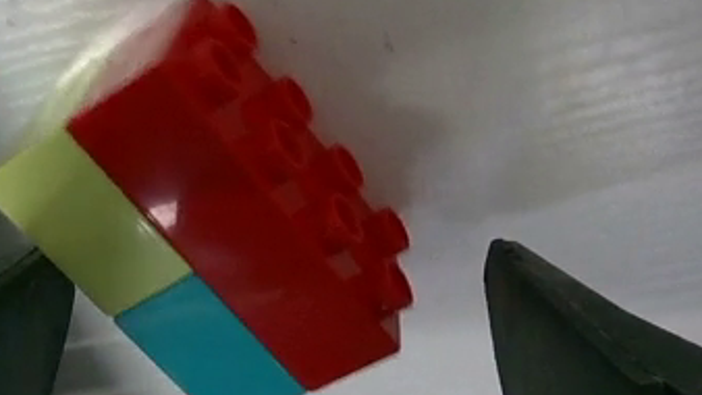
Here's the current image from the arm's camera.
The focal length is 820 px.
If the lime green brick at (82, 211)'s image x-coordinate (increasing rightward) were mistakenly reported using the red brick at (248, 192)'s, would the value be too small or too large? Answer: Too large.
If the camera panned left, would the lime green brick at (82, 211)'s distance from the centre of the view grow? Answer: No.
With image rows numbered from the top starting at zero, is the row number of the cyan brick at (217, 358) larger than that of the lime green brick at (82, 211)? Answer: Yes.
